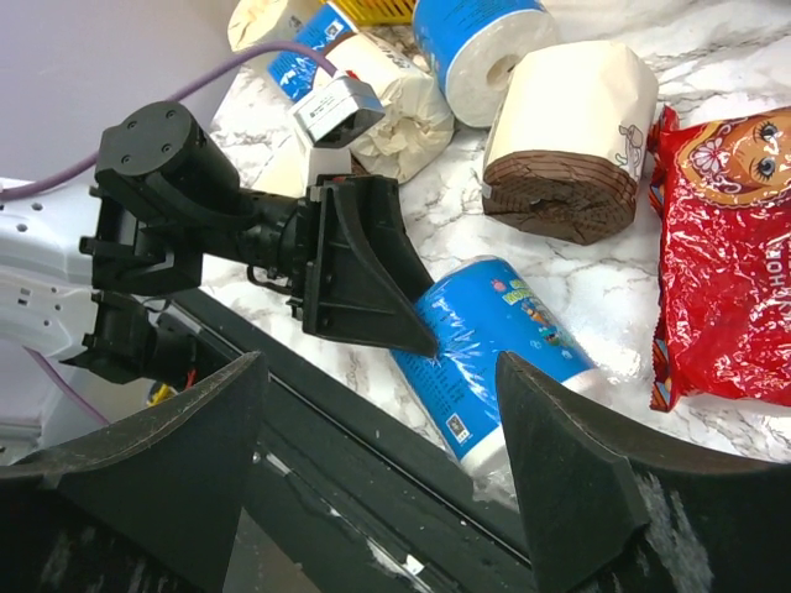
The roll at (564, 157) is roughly 10.7 centimeters across.
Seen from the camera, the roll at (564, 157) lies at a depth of 31.3 centimeters.
